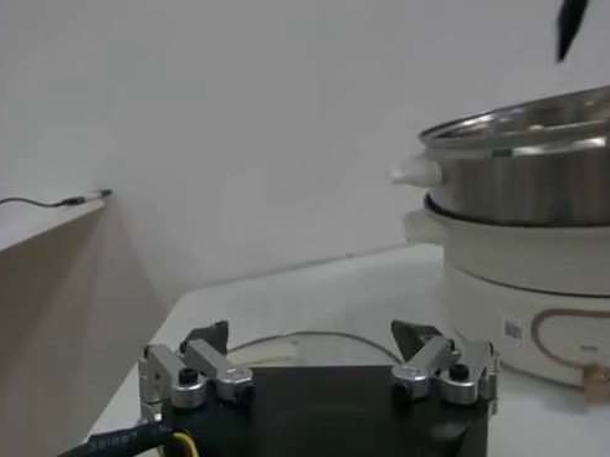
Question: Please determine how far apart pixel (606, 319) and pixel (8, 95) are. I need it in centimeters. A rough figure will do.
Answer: Around 91 cm

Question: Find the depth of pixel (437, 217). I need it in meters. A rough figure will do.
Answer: Around 0.40 m

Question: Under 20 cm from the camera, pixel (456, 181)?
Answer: No

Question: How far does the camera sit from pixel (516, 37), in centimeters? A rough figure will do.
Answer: Around 67 cm

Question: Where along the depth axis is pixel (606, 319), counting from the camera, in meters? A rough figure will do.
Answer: Around 0.30 m

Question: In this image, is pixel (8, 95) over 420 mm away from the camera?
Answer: Yes

